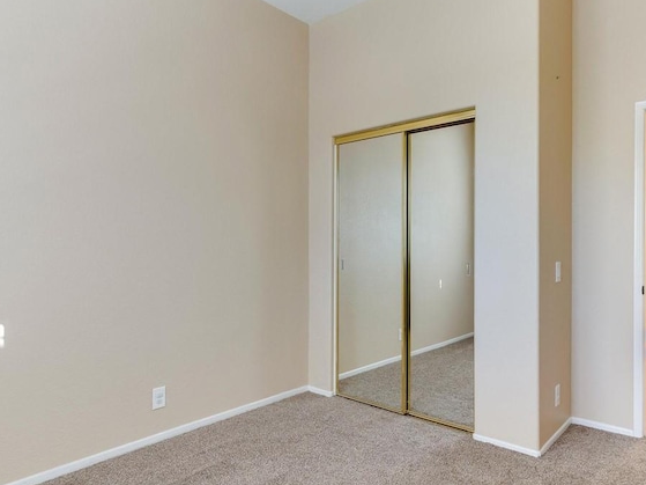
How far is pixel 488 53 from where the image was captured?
2.70m

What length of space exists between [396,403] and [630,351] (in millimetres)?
1496

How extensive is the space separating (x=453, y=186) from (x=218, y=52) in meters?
1.80

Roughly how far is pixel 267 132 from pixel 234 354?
1.61 meters

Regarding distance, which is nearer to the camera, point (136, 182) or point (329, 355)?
point (136, 182)

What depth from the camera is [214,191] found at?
3.00 meters

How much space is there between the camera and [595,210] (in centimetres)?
287

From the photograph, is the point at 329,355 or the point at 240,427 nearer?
the point at 240,427

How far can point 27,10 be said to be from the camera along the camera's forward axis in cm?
221

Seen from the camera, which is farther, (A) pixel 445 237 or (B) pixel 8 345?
(A) pixel 445 237

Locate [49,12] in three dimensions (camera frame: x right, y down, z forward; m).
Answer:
(-1.37, -1.15, 2.28)

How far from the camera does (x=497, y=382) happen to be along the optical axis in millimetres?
2623

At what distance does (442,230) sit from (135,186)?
196cm

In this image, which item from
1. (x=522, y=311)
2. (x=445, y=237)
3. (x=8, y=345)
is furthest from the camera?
(x=445, y=237)

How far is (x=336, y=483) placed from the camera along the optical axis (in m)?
2.20

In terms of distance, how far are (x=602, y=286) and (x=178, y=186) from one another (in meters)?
2.72

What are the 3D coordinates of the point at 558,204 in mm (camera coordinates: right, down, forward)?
(1412, -228, 2730)

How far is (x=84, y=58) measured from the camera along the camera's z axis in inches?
94.7

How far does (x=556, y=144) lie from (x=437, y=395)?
68.7 inches

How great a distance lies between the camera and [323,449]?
2.56m

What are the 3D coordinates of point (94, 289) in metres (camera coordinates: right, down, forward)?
(-1.22, 0.25, 2.42)

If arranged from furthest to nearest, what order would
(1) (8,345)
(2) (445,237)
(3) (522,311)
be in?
(2) (445,237) > (3) (522,311) > (1) (8,345)

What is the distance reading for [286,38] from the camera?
3.52 meters
